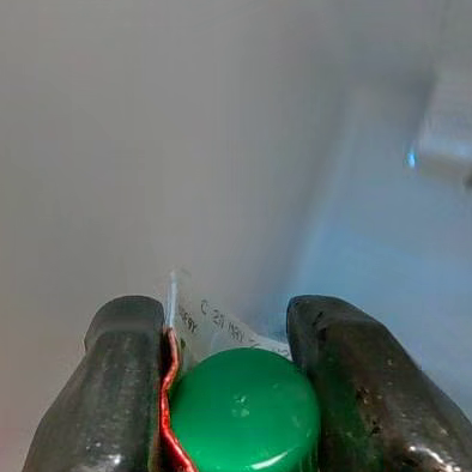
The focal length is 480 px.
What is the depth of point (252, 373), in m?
0.077
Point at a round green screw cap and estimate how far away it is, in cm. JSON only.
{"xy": [243, 406], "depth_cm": 7.3}
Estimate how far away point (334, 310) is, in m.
0.082
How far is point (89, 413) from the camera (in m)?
0.061
